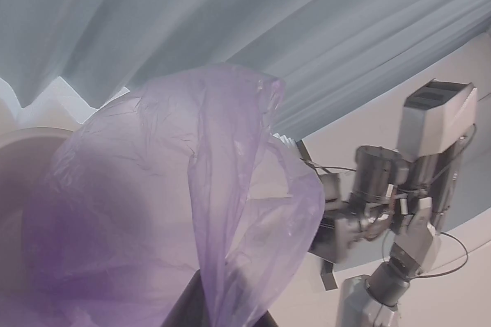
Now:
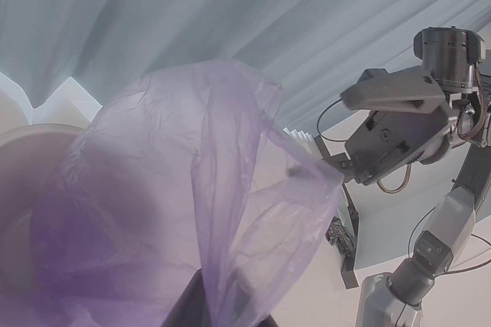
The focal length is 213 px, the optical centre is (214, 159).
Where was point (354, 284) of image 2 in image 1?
[333, 285]
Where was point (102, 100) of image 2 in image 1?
[92, 100]
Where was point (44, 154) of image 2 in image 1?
[37, 157]
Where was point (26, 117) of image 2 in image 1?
[14, 116]
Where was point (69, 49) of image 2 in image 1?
[61, 49]
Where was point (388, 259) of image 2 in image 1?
[365, 262]
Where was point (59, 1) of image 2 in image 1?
[56, 2]
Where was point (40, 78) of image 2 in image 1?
[31, 78]
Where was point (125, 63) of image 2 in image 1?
[117, 66]
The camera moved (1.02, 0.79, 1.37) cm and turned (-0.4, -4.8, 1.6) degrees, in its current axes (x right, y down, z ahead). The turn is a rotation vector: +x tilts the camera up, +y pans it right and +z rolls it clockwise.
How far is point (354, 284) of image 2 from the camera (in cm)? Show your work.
Match in image 1: (333, 285)
Lens distortion: too large to triangulate
Depth by eye ≈ 105.3 cm
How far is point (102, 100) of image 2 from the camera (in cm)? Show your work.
Match in image 1: (92, 100)
Lens distortion: too large to triangulate
Depth by eye ≈ 49.0 cm
